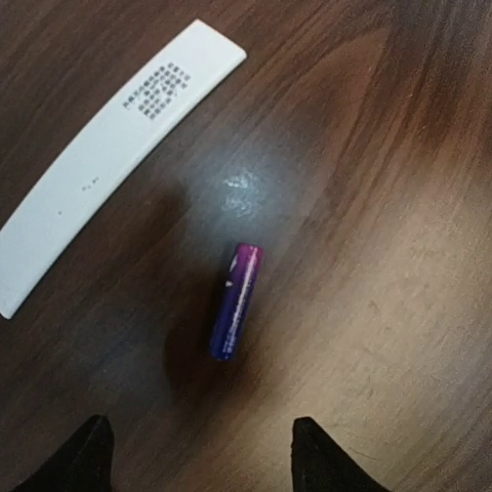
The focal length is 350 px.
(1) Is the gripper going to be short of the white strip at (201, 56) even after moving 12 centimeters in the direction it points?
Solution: No
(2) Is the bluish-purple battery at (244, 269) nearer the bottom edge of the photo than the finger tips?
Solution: No
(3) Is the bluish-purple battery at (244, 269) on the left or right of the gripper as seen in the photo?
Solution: Right
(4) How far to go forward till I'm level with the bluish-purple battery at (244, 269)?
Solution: ~4.6 centimeters
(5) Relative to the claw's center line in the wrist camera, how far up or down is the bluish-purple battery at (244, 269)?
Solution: Up: 3.3 centimeters
